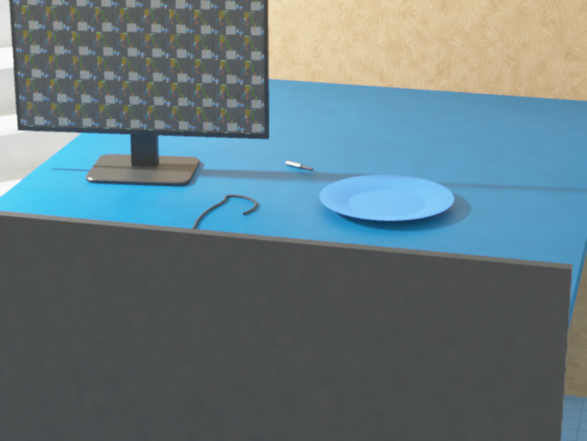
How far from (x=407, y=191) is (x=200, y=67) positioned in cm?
49.2

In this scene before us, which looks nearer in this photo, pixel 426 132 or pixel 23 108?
pixel 23 108

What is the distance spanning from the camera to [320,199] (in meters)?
3.12

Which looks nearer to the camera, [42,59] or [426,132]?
[42,59]

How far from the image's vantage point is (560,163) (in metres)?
3.39

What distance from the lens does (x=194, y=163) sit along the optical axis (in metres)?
3.36

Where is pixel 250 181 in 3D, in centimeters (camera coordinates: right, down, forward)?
(-8.9, -8.0, 327.8)

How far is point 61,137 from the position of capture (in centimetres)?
463.7

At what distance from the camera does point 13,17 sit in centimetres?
324.6

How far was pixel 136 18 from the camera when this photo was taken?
126.65 inches

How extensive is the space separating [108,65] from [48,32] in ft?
0.46

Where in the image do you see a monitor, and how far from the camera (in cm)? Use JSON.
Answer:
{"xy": [142, 76], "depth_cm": 326.0}

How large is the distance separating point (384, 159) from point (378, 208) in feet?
1.03

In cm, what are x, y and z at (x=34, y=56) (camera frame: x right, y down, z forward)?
(-53.6, -33.9, 327.0)

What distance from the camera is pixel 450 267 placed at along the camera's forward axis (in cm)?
247.3

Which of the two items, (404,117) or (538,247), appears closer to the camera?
(538,247)

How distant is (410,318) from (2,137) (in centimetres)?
230.4

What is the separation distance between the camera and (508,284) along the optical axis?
245.8cm
